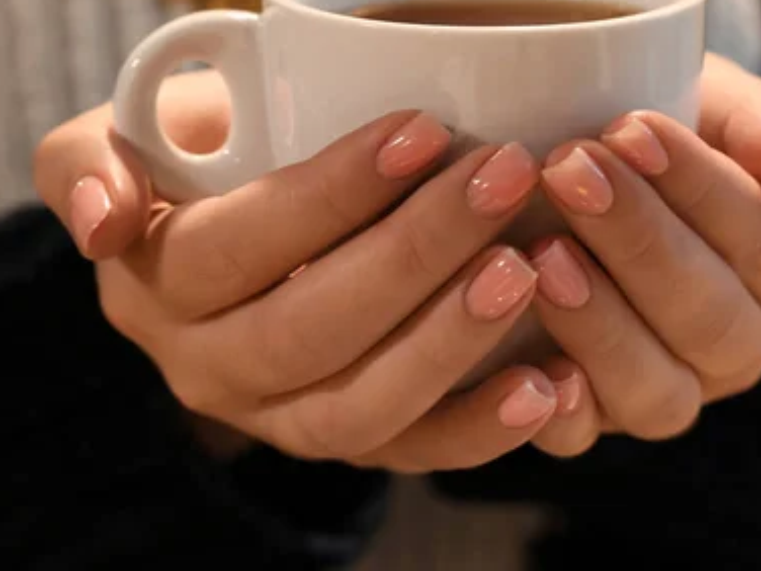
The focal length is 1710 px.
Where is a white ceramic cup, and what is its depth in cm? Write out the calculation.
Location: (424, 63)
Endpoints: (116, 96), (703, 31)
Span in the image = √((703 - 116)² + (96 - 31)²) = 591 px
True span ≈ 10.7 cm
Depth = focal length · true span / span in the image = 1710 · 10.7 / 591 = 31.0 cm
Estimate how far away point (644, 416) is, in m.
0.34
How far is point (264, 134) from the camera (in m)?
0.33
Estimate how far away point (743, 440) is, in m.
0.44
